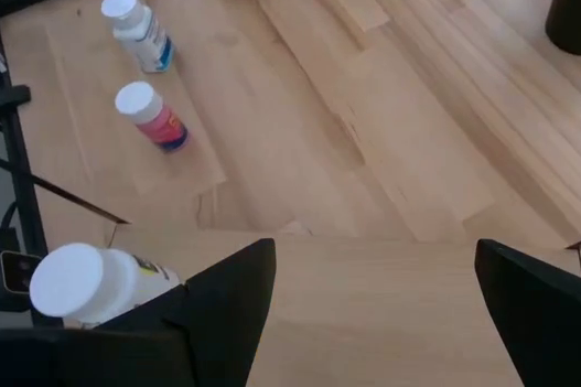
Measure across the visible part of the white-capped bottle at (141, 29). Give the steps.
Physical span ≈ 4.8 cm
Edges: (123, 44), (155, 18)
Span in pixels = √((155 - 123)² + (44 - 18)²) = 41 px
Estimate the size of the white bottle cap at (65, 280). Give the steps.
Physical span ≈ 4.2 cm
Edges: (31, 280), (103, 280)
Span in pixels = 103 - 31 = 72 px
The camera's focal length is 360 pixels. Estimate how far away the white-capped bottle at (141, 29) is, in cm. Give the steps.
Depth = focal length × physical span / span in pixels = 360 × 4.8 / 41 = 42.1 cm
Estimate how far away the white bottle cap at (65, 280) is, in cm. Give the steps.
Depth = focal length × physical span / span in pixels = 360 × 4.2 / 72 = 21.0 cm
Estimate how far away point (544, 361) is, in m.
0.076
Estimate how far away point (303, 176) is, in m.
0.383
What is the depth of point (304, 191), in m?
0.376
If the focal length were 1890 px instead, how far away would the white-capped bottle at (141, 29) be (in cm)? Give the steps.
Depth = focal length × physical span / span in pixels = 1890 × 4.8 / 41 = 221.3 cm
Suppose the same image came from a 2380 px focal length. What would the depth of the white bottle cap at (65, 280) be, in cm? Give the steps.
Depth = focal length × physical span / span in pixels = 2380 × 4.2 / 72 = 138.8 cm
